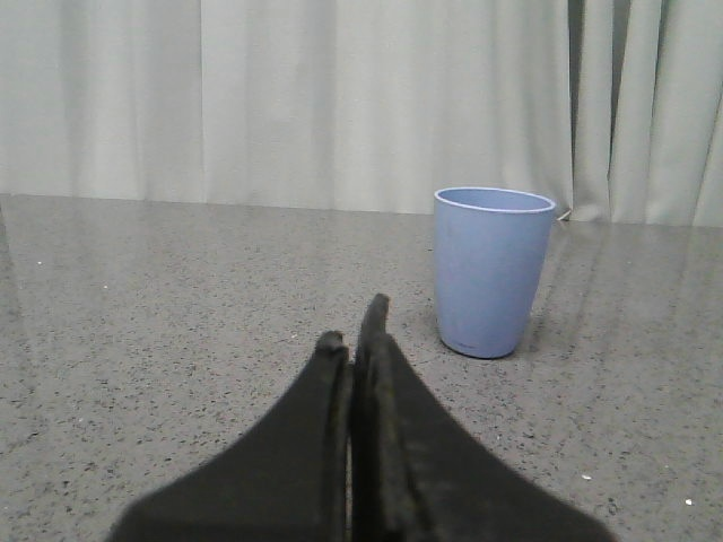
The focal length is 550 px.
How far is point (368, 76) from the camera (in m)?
0.746
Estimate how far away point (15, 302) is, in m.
0.435
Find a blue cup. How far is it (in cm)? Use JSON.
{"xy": [490, 230], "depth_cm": 33.8}
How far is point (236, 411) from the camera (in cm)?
30.4
